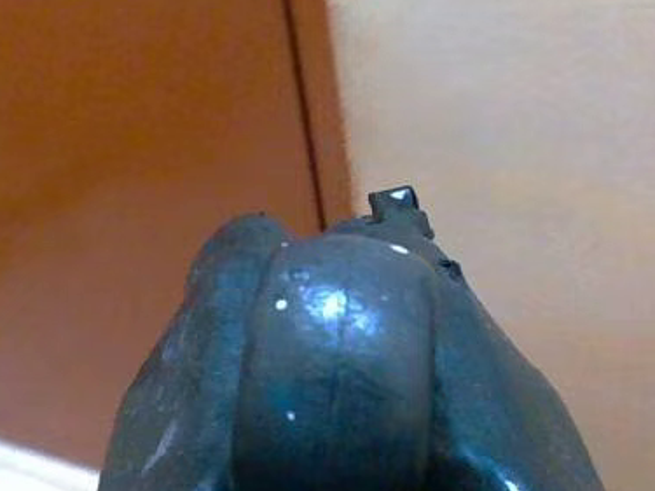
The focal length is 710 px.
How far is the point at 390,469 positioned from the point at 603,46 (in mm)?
456

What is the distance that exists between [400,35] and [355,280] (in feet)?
1.54

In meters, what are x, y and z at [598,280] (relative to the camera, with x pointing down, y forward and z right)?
(0.025, 0.561, 0.206)

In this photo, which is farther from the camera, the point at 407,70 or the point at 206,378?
the point at 407,70

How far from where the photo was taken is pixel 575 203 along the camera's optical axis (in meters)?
0.53

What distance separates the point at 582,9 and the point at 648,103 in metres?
0.08

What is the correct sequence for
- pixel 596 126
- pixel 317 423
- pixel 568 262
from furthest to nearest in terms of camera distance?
1. pixel 568 262
2. pixel 596 126
3. pixel 317 423

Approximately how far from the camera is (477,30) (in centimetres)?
47.8

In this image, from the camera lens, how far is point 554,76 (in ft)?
1.57

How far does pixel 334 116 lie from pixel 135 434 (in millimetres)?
520

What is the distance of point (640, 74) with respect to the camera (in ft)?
1.50

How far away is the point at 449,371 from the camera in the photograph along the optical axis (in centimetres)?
6.5

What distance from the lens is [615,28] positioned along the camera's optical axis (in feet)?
1.47

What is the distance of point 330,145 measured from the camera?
0.59 m

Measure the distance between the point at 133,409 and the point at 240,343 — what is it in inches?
0.50

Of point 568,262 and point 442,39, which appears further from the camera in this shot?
point 568,262

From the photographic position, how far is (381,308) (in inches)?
2.46

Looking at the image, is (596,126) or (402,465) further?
(596,126)

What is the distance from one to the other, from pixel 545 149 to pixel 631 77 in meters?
0.07

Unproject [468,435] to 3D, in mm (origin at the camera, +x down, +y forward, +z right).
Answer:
(16, 61, 12)

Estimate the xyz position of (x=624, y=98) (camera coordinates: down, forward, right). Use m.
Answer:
(-0.097, 0.471, 0.193)

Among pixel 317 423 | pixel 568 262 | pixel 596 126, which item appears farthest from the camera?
pixel 568 262

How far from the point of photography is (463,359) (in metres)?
0.07
